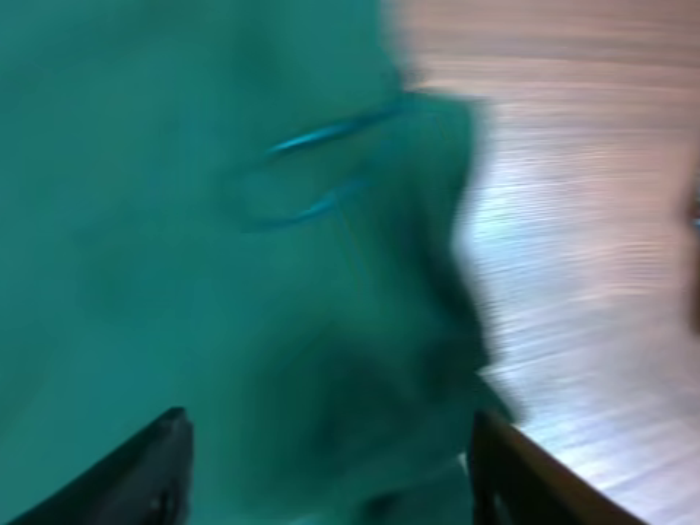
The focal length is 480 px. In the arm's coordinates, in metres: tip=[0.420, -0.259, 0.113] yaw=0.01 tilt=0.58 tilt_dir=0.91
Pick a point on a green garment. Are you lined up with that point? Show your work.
Green garment: pixel (86, 304)
Where the gripper would land: (227, 336)
Offset right in the picture: about -0.055 m
Offset up in the picture: about 0.016 m
Picture right, in the arm's axes = (cos(yaw), sin(yaw)) = (cos(0.01), sin(0.01)) = (1.000, 0.010)
Picture up, in the arm's axes = (-sin(yaw), cos(yaw)) = (-0.010, 1.000)
Move = offset right * picture right + offset up * picture up = -0.055 * (1.000, 0.010) + 0.016 * (-0.010, 1.000) = (-0.055, 0.015) m
Goal = tip + move = (0.420, -0.259) + (-0.055, 0.015) = (0.365, -0.244) m
Distance to move = sqrt((-0.055)^2 + 0.015^2) = 0.057 m
Lined up (within 0.02 m)? 0.057 >= 0.02, so no
